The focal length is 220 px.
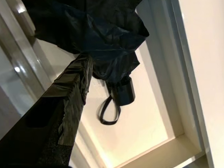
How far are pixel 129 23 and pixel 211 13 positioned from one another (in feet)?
0.309

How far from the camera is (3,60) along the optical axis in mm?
223

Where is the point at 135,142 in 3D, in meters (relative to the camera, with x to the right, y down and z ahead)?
(0.049, 0.120, 0.449)

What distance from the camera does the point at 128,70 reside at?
32.6 cm

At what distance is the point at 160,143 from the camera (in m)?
0.471

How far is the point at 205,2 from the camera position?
220 mm

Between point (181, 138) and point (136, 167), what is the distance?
0.384 ft

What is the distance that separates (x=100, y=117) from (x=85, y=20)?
8.06 inches

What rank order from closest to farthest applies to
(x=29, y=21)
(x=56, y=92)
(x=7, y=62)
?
(x=56, y=92), (x=7, y=62), (x=29, y=21)

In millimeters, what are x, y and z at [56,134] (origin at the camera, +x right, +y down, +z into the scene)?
(-19, 18, 83)

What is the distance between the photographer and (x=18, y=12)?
298 millimetres

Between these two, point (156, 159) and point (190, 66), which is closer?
point (190, 66)

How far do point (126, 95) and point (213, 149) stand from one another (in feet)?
0.518

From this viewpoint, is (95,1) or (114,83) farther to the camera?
(114,83)

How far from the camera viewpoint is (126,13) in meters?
0.249

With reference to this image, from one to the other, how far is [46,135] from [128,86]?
270 millimetres

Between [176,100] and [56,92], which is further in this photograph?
[176,100]

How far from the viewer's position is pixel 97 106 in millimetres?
394

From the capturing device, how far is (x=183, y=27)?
0.745 feet

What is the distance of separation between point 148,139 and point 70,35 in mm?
287

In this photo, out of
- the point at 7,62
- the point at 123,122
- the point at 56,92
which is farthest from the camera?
the point at 123,122

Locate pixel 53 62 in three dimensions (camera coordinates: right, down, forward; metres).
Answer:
(-0.085, -0.033, 0.343)

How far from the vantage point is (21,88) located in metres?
0.238
